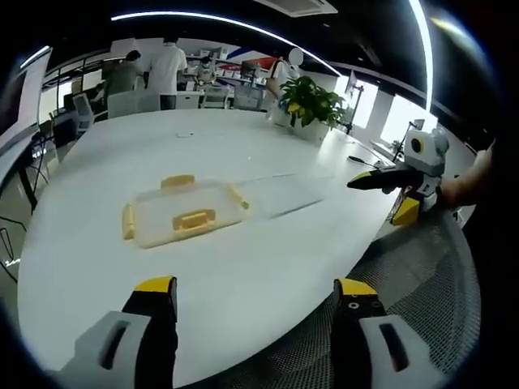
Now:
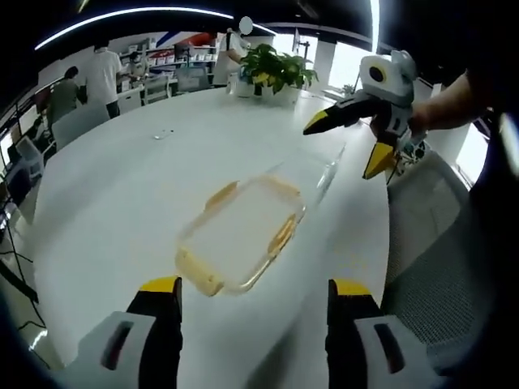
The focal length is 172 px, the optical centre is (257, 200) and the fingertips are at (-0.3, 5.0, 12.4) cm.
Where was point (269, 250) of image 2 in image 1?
[175, 227]
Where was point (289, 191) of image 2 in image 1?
[237, 201]
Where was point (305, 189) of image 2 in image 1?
[258, 206]
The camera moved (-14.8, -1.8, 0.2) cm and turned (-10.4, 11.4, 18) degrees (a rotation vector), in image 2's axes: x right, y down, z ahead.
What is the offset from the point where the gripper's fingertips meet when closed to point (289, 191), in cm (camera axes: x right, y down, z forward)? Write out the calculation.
Match in image 1: (237, 201)
Lens distortion: small
With the camera's turn undone = (237, 201) rotated by (10.4, -11.4, -18) degrees = (197, 181)
Parallax in x = 197 − 289 = -92 px
Pixels from centre = 197 − 257 = -60 px
Depth = (focal length × move right − pixels from centre × move ahead) / parallax = (172 × (-14.8) − (-60) × 0.2) / (-92) = (-2545.6 − (-12)) / (-92) = -2533.6 / (-92) = 27.5 cm
Right of the camera = (x − centre x) × depth / focal length = (289 − 257) × 27.5 / 172 = 5.1 cm
Down from the camera = (y − centre y) × depth / focal length = (191 − 200) × 27.5 / 172 = -1.4 cm
From the fingertips = (right, down, depth) − fingertips = (5.1, -1.4, 27.5) − (-0.3, 5.0, 12.4) = (5.4, -6.4, 15.1) cm
Between the fingers? no
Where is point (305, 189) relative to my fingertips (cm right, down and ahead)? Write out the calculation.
Match in image 1: (258, 206)
Lens distortion: small
With the camera's turn undone = (258, 206) rotated by (10.4, -11.4, -18) degrees = (221, 180)
Parallax in x = 221 − 305 = -84 px
Pixels from centre = 221 − 257 = -36 px
Depth = (focal length × move right − pixels from centre × move ahead) / parallax = (172 × (-14.8) − (-36) × 0.2) / (-84) = (-2545.6 − (-7.2)) / (-84) = -2538.4 / (-84) = 30.2 cm
Right of the camera = (x − centre x) × depth / focal length = (305 − 257) × 30.2 / 172 = 8.4 cm
Down from the camera = (y − centre y) × depth / focal length = (189 − 200) × 30.2 / 172 = -1.9 cm
From the fingertips = (right, down, depth) − fingertips = (8.4, -1.9, 30.2) − (-0.3, 5.0, 12.4) = (8.7, -6.9, 17.8) cm
Between the fingers? no
